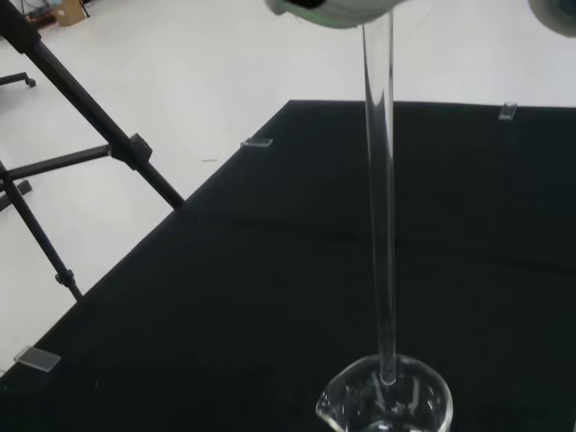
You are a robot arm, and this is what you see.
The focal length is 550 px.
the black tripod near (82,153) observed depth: 0.68 m
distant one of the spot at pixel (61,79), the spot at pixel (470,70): the spot at pixel (470,70)
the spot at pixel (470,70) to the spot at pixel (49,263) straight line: 2.02 m
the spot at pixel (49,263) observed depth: 1.92 m
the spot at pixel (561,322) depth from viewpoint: 0.45 m
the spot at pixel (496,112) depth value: 0.77 m
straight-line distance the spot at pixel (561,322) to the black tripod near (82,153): 0.55 m
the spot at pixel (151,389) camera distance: 0.46 m
